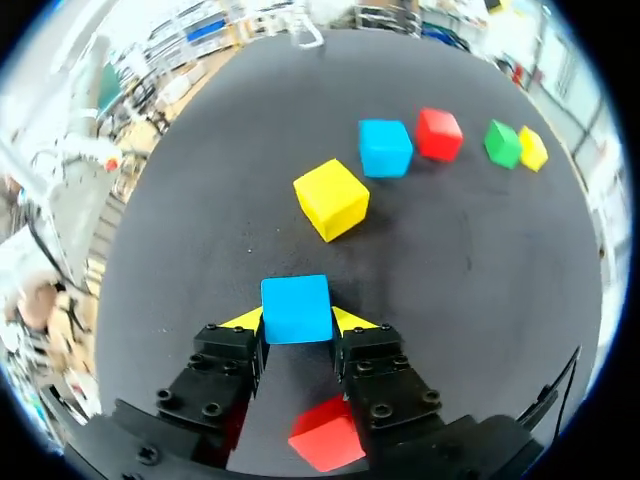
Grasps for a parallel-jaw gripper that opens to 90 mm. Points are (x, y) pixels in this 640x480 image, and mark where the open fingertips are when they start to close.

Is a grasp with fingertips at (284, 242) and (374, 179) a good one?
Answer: Yes

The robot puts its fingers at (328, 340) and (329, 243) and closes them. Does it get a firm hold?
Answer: No

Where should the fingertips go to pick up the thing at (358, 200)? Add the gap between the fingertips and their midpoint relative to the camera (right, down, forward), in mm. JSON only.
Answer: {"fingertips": [[291, 228], [371, 190]], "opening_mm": 56, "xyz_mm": [17, -15, 129]}

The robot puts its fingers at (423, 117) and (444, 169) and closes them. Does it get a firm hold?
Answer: Yes

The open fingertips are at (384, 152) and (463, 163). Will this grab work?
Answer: No

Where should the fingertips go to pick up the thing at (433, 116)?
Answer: [[408, 136], [461, 149]]

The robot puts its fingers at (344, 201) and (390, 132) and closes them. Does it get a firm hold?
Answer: No

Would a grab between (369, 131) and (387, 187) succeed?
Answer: Yes

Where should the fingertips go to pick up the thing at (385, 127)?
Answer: [[345, 156], [415, 156]]

